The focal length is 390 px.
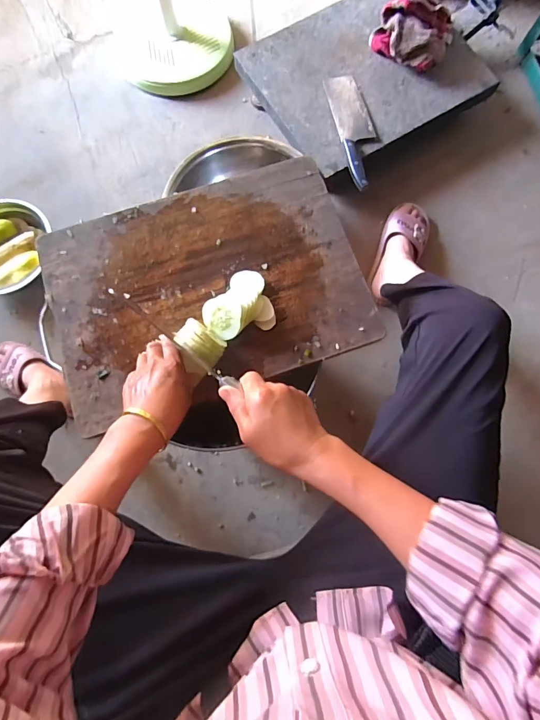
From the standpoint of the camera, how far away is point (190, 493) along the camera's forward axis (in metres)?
0.83

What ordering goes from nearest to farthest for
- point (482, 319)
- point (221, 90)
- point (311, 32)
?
point (482, 319) < point (311, 32) < point (221, 90)

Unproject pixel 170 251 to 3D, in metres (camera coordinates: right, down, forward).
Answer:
(-0.149, -0.163, 0.574)

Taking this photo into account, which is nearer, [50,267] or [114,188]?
[50,267]

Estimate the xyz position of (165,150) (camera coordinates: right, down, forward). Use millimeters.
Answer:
(-274, -547, 989)

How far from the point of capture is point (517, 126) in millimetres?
1028

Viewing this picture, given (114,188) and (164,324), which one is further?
(114,188)

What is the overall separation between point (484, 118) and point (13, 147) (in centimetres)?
122.4

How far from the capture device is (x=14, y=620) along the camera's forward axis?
273mm

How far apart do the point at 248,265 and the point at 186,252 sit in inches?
3.77

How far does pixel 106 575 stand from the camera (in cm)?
33.5

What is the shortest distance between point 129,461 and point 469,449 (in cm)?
36.0

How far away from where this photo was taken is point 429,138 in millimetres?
964

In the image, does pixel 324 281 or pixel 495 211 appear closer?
pixel 324 281

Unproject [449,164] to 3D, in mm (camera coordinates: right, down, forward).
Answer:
(466, -511, 995)

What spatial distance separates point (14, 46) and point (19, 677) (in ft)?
4.76

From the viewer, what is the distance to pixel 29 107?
1.00 meters

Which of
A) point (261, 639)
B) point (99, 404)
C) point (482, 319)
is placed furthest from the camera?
point (99, 404)

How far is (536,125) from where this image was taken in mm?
1026

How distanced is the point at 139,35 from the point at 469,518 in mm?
1374

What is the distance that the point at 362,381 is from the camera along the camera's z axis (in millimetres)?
899

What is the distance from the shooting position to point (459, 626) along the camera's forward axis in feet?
0.95

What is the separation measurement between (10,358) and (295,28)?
1.02 m
